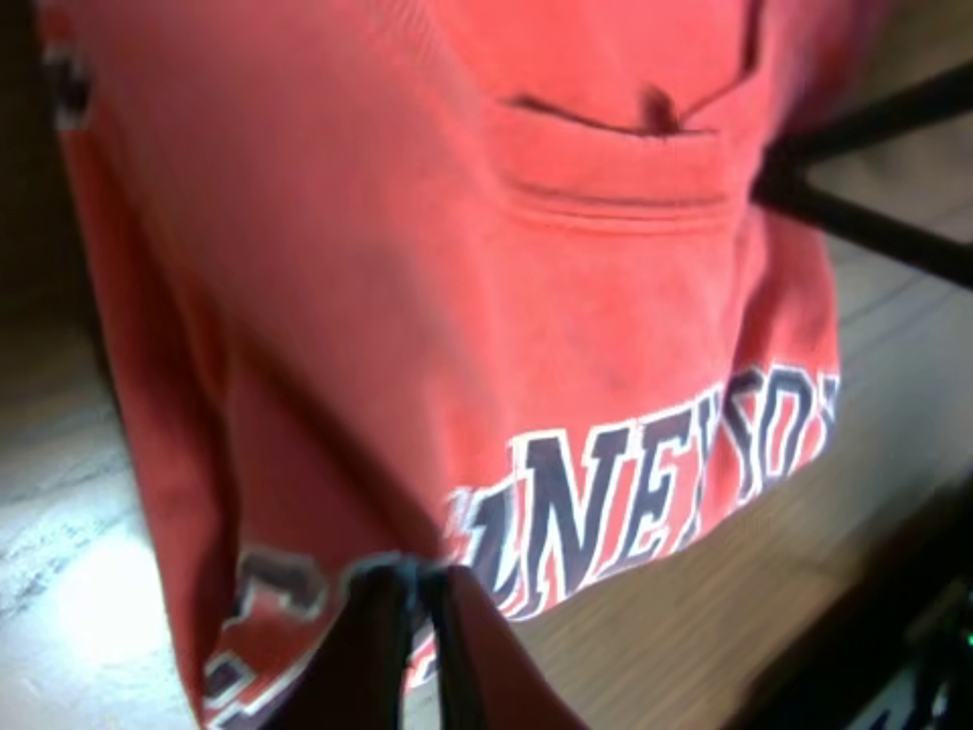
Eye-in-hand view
How far away along the pointing direction is the white lettering near (639,487) from the gripper fingertips?
Options: 2.8 cm | 7.5 cm | 4.6 cm
7.5 cm
Which way should I jog the tool to line it up with the white lettering near (639,487), left or right?
Options: right | left
right
